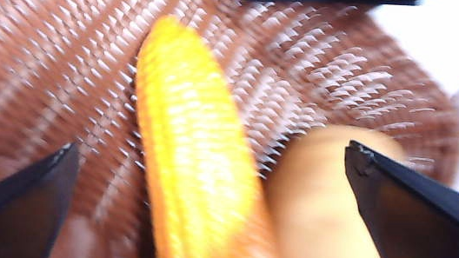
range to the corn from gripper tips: 5.6 cm.
